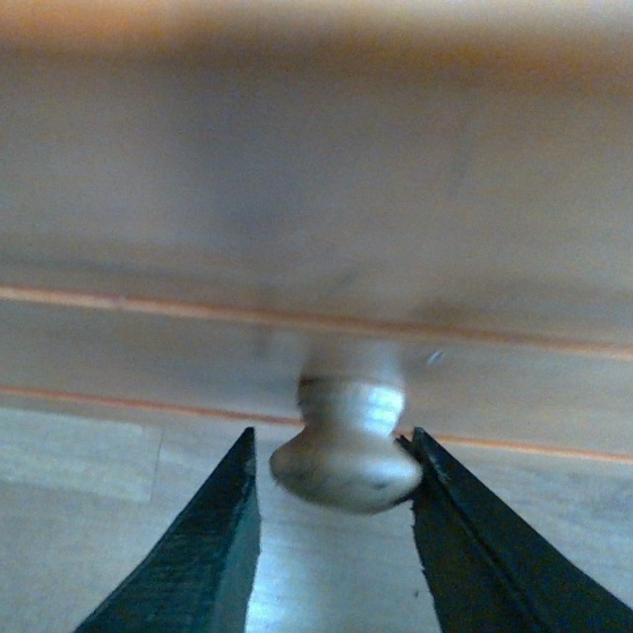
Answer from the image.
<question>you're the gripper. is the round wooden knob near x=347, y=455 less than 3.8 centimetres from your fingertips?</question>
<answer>yep</answer>
